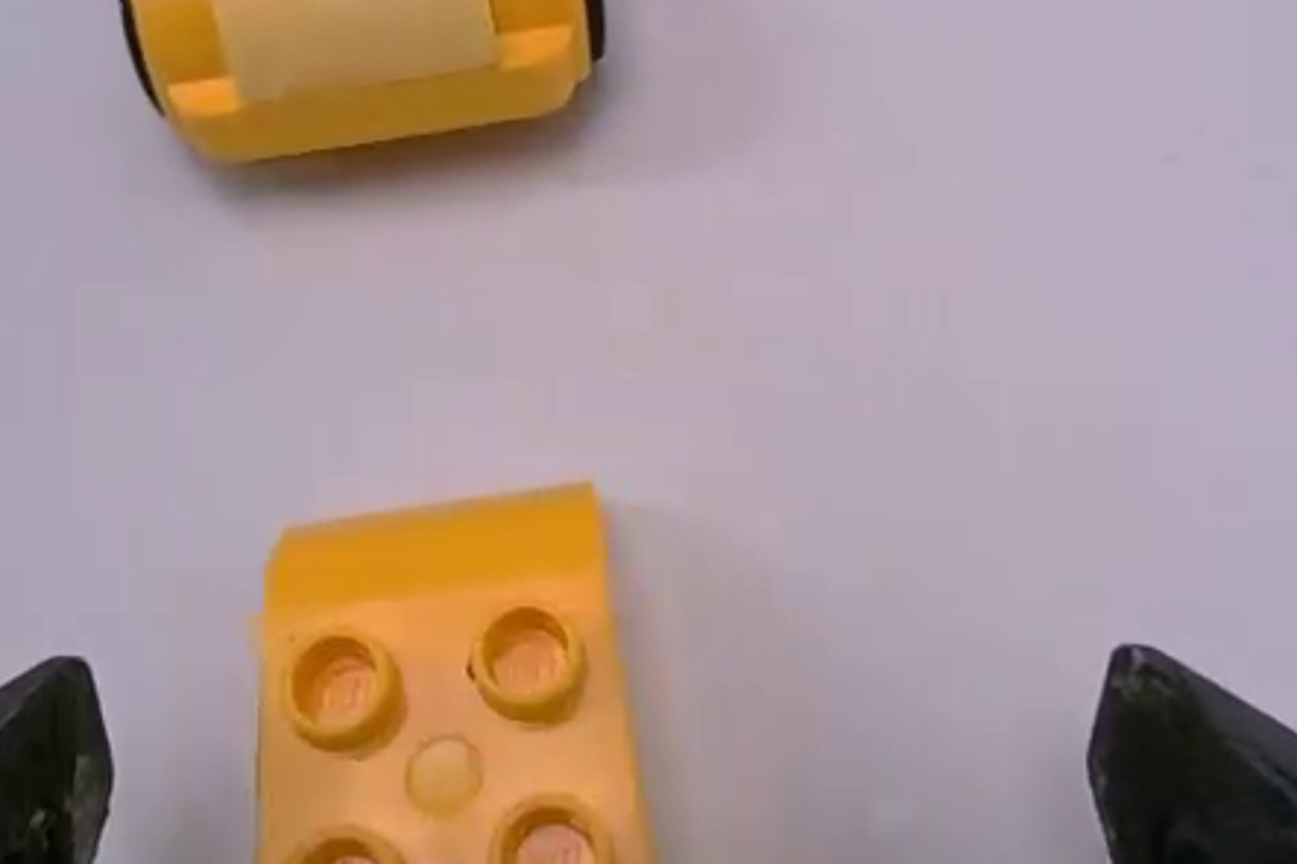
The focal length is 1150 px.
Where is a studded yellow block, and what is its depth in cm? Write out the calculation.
Pixel: (452, 803)
Endpoints: (262, 736), (630, 736)
Apparent size = 630 - 262 = 368 px
Physical size: about 3.0 cm
Distance = focal length * physical size / apparent size = 1150 * 3.0 / 368 = 9.4 cm
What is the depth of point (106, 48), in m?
0.177
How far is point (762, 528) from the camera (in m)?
0.127
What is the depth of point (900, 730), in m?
0.114
